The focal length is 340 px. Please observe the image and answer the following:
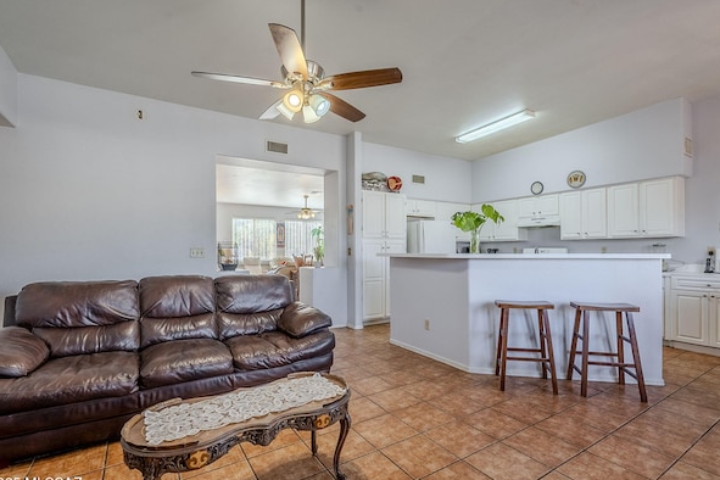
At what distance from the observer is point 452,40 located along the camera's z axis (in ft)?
9.87

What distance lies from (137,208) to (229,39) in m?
2.22

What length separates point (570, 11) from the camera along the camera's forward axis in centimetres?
264

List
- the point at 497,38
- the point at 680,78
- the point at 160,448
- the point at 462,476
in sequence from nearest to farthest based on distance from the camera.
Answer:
the point at 160,448
the point at 462,476
the point at 497,38
the point at 680,78

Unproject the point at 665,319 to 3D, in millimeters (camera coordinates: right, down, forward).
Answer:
(3805, 998, 4200)

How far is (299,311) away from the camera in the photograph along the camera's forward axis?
3172mm

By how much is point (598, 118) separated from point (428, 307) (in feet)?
11.9

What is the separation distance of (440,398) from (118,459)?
2188 millimetres

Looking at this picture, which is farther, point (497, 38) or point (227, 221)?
point (227, 221)

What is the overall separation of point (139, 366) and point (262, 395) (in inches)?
46.3

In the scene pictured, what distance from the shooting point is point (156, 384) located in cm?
226

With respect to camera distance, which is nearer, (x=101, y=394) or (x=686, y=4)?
(x=101, y=394)

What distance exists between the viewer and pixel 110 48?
3137 mm

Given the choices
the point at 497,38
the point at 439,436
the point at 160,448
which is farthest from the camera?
the point at 497,38

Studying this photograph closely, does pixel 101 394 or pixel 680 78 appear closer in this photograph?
pixel 101 394

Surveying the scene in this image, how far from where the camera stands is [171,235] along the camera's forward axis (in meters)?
4.16

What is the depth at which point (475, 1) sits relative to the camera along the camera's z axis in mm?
2549

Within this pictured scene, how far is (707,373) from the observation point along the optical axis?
325cm

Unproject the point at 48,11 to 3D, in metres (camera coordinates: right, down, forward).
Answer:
(-2.37, -1.73, 2.69)

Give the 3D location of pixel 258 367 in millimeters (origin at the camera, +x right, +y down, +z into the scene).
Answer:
(-772, 977, 2624)

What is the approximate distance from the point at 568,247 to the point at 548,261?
2820mm

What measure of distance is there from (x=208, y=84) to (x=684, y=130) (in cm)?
560

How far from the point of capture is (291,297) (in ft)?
11.6
